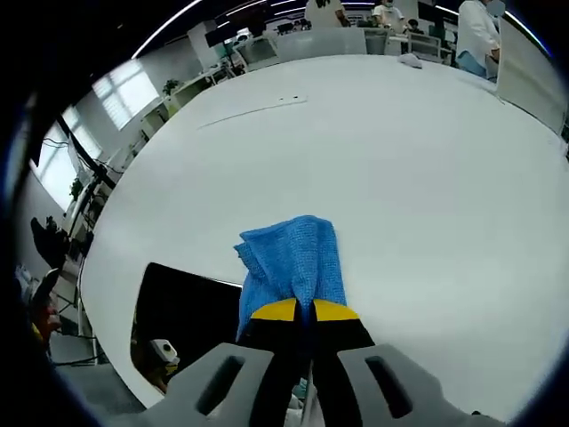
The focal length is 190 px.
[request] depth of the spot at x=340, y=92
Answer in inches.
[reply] 12.8 in
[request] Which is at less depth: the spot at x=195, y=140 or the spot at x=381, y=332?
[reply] the spot at x=381, y=332
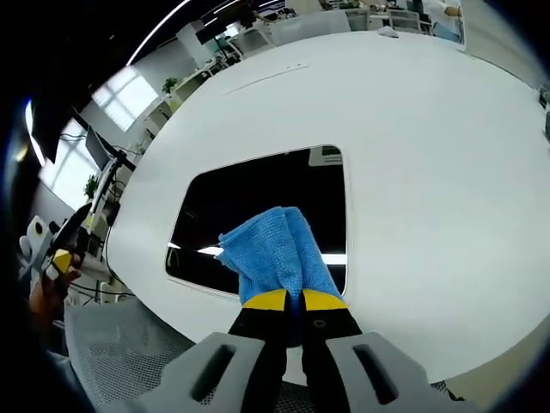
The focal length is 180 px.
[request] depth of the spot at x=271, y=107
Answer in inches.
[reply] 11.5 in
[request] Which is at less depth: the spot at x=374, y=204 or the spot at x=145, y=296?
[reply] the spot at x=374, y=204
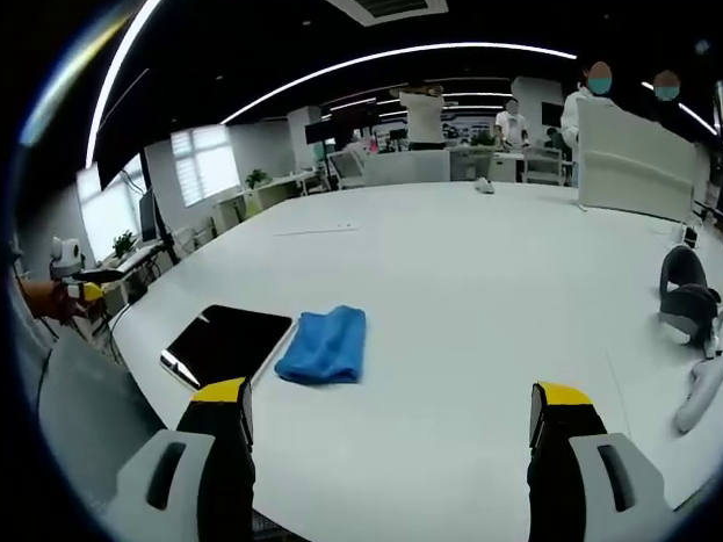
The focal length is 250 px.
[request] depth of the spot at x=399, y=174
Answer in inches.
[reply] 46.7 in
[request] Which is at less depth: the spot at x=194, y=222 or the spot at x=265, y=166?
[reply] the spot at x=194, y=222
